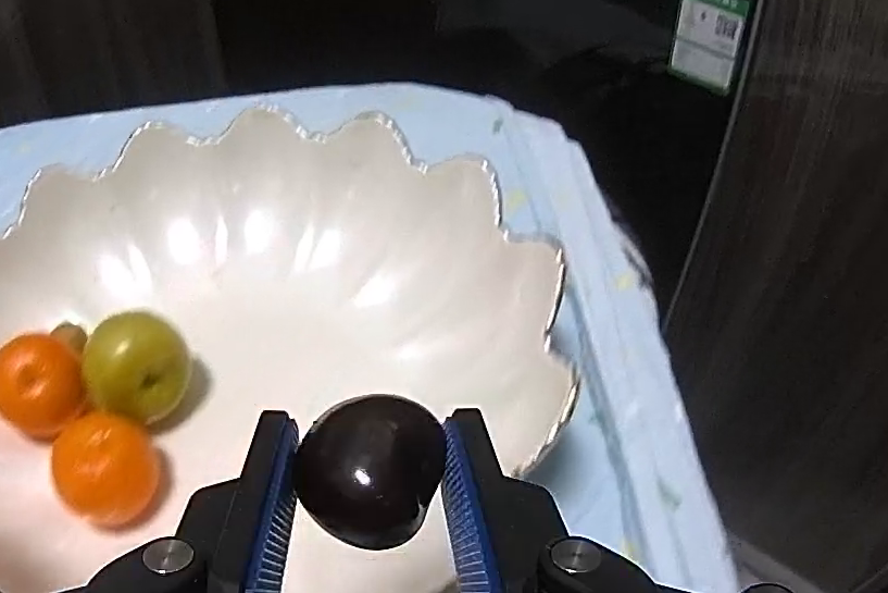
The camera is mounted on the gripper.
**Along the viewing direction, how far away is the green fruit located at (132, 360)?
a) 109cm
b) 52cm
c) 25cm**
c) 25cm

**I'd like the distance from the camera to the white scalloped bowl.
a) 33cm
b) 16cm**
a) 33cm

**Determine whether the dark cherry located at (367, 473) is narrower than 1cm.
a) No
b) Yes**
a) No

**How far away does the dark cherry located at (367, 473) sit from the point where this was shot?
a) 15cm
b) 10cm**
b) 10cm

